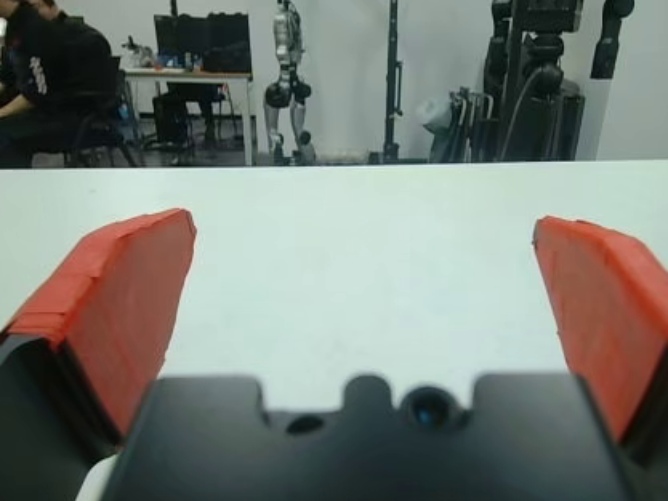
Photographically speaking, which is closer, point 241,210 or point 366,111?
point 241,210

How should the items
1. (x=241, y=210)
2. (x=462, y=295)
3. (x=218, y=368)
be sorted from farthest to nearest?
(x=241, y=210) → (x=462, y=295) → (x=218, y=368)

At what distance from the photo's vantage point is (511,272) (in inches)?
14.38

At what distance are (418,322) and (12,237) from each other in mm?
360

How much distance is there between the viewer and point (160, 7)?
3818mm

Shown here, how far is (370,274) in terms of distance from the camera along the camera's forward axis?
1.181 ft

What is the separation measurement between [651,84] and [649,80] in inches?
0.54

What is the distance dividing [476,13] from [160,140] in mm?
2267

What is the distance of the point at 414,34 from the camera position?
253.1 centimetres

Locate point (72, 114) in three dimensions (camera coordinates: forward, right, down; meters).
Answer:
(2.378, -1.222, -0.637)

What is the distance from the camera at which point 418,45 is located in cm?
254.4

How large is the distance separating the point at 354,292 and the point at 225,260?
0.115 metres

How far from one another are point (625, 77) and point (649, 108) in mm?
157

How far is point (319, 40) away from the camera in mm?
2508

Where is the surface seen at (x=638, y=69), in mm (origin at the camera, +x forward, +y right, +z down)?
(1795, 1164, -693)

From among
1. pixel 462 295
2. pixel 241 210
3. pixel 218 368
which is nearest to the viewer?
pixel 218 368

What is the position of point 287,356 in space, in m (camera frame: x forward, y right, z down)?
(0.256, -0.025, 0.056)

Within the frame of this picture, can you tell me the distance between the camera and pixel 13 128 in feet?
7.596

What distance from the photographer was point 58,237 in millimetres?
432

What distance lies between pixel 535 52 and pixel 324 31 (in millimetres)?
1272

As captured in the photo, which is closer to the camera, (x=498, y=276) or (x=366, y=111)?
(x=498, y=276)

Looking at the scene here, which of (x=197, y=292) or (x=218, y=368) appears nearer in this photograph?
(x=218, y=368)

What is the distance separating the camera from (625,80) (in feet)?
5.948
